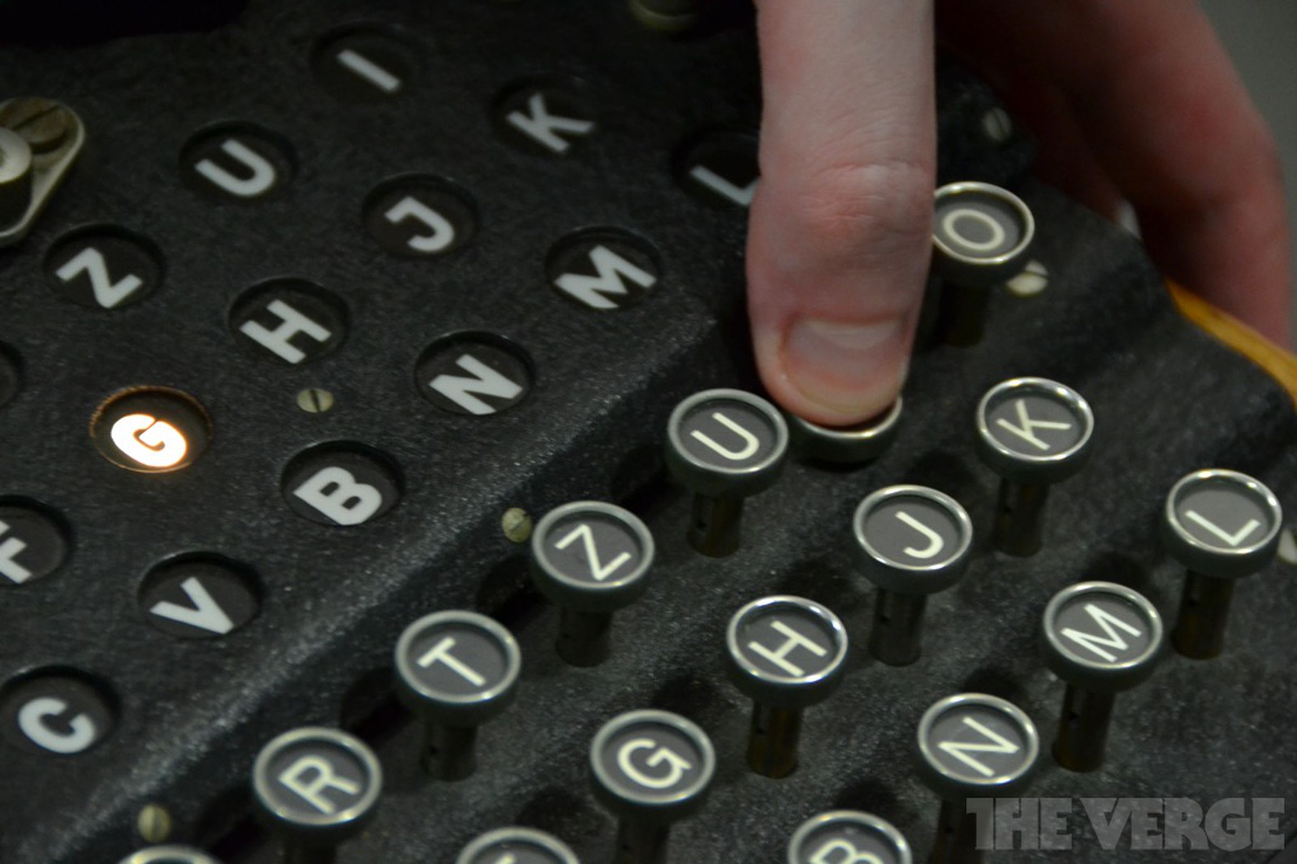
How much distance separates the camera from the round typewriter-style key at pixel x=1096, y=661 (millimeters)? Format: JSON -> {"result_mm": 356}
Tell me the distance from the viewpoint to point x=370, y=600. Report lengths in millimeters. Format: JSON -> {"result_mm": 351}
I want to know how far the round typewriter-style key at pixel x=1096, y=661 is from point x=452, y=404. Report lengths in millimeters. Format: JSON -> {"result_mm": 81}
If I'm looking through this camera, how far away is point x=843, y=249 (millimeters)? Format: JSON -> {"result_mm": 377}
